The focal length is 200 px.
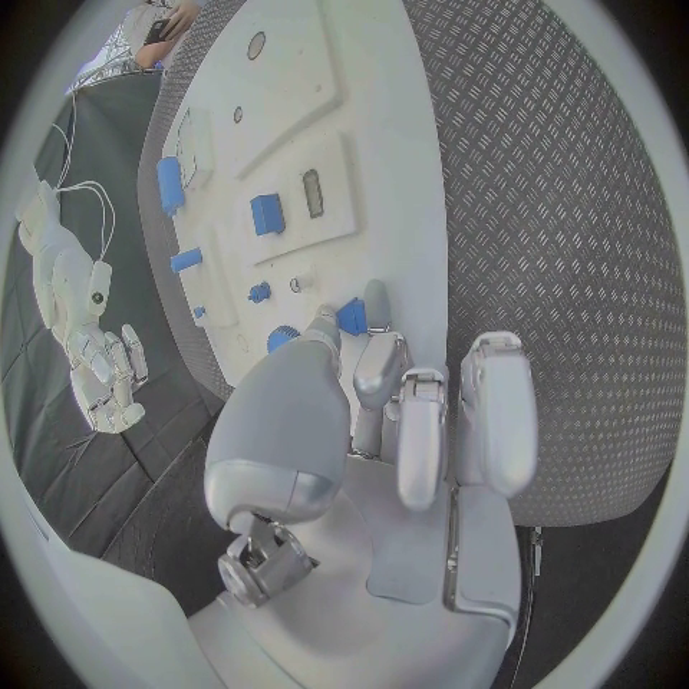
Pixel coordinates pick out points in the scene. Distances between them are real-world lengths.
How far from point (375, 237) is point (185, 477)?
3.603 ft

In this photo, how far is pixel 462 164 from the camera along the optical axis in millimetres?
75

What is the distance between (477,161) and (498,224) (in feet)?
0.10

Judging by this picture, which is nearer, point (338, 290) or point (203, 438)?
point (338, 290)

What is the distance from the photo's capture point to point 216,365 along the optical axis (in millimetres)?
342

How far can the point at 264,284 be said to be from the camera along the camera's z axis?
0.17 metres

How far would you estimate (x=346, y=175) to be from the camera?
9.4 cm

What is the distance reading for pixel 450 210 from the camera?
0.289 feet

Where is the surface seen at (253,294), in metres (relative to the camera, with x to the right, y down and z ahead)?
(-0.086, -0.038, 0.164)

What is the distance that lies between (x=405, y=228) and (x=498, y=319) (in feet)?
0.24

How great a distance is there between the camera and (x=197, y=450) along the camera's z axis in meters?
0.79

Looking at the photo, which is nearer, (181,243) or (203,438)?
(181,243)

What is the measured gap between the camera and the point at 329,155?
9.3 cm

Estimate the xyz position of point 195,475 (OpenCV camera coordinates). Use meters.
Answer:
(-0.705, 0.482, 0.664)

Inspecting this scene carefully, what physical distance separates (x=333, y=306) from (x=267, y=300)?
0.261 ft

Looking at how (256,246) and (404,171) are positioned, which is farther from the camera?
(256,246)

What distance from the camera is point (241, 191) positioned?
13.9 cm
